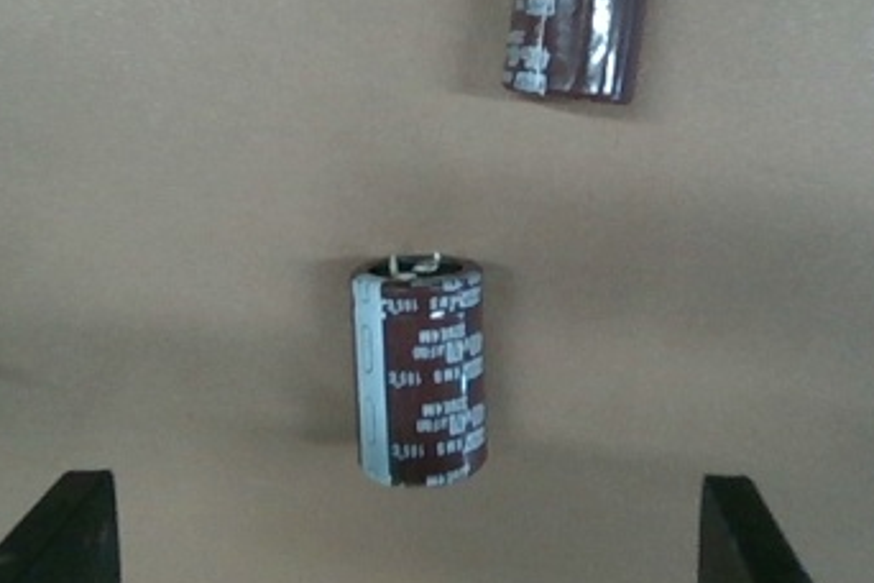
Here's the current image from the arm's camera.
> What's the approach-axis offset to the capacitor located at (420, 372) from the fingertips (centimeters)? Format: JSON
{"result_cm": 5.2}
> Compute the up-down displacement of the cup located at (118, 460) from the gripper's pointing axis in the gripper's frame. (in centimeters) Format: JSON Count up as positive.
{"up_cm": null}
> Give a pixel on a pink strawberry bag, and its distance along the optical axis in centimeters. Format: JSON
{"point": null, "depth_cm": null}
